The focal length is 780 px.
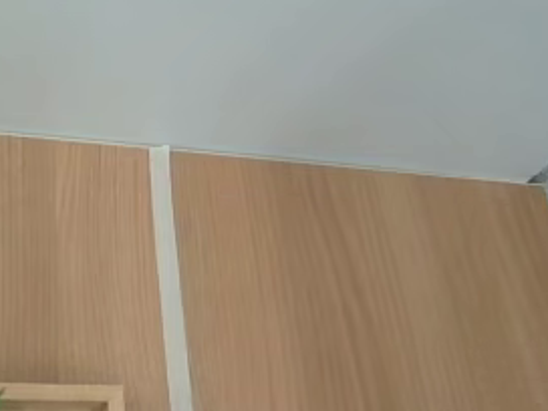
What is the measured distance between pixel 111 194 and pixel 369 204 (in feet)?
0.53

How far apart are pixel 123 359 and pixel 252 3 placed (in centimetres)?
18.3

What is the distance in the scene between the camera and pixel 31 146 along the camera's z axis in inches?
16.95

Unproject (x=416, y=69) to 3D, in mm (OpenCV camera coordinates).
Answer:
(73, -70, 440)

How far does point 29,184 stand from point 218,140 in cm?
11.4

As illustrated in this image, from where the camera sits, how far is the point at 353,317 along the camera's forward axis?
0.45 meters

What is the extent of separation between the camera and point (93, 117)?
1.417 ft

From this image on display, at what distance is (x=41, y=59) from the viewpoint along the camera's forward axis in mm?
386

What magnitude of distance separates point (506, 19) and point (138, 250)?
0.22 meters

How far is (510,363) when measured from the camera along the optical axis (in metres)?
0.48

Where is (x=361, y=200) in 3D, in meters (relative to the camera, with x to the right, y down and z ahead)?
(0.052, -0.002, 0.500)

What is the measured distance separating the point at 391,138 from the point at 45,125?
0.673 ft

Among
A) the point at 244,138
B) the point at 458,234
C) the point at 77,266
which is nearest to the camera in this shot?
the point at 77,266

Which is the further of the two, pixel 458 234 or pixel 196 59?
pixel 458 234

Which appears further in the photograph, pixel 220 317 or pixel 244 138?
pixel 244 138

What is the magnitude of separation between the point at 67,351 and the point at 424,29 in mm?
239

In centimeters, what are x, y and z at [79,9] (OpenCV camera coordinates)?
(-9.0, -9.0, 36.4)

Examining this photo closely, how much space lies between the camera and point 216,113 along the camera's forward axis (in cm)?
44.6

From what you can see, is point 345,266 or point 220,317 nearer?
point 220,317

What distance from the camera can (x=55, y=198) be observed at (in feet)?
1.38

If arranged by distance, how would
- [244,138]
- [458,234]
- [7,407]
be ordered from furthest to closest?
[458,234] → [244,138] → [7,407]

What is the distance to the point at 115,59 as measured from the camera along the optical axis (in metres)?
0.40

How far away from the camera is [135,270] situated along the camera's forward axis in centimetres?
41.6
